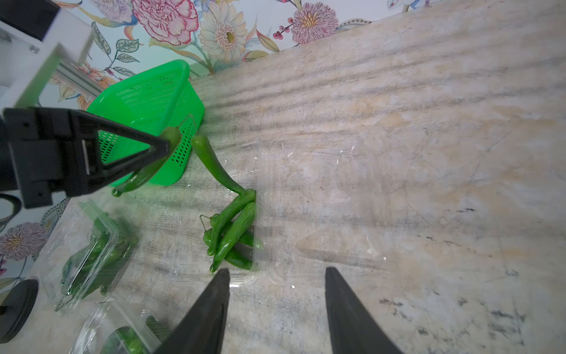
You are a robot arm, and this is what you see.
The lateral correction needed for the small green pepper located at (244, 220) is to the left.
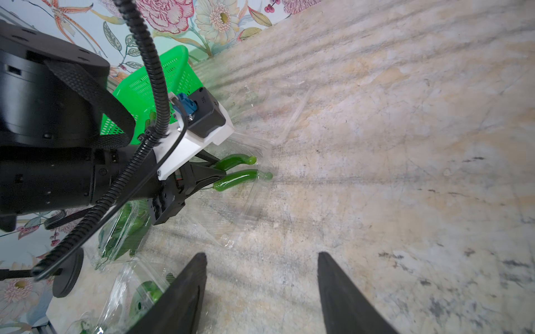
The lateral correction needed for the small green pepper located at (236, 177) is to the left.
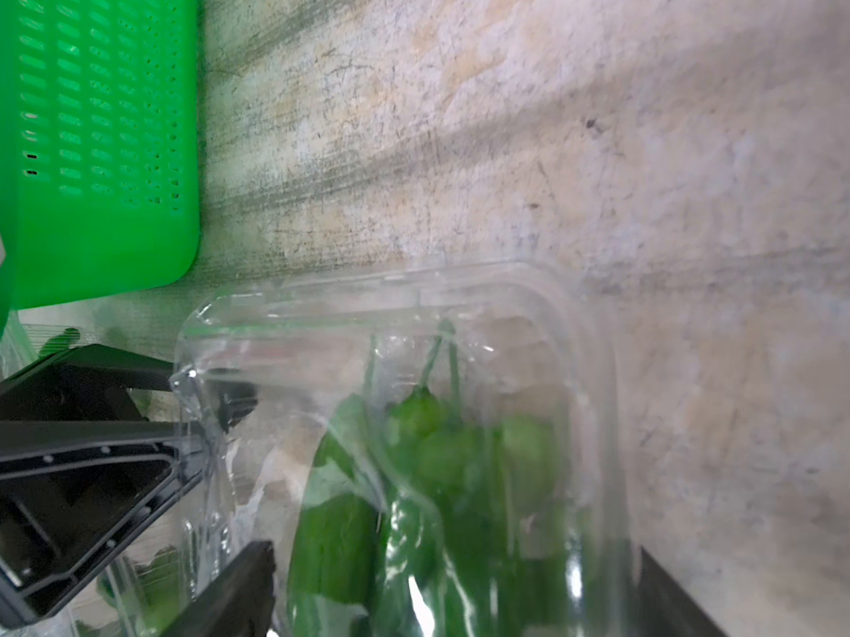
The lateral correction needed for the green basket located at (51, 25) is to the left.
